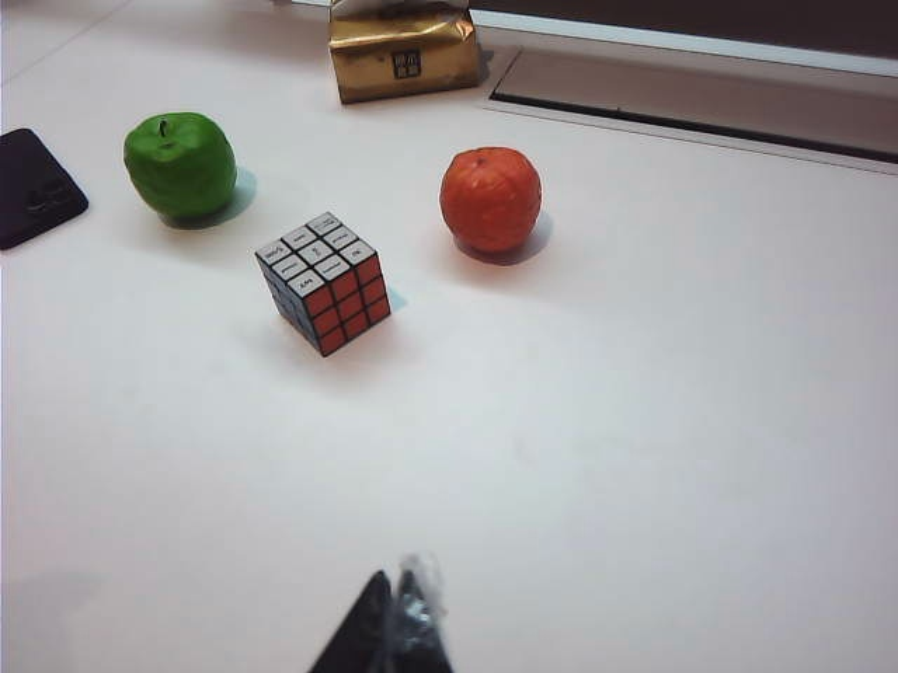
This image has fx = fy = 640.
the orange seen at (491, 192) physical width - 2.7 inches.
the orange seen at (491, 192) depth (from camera) - 16.6 inches.
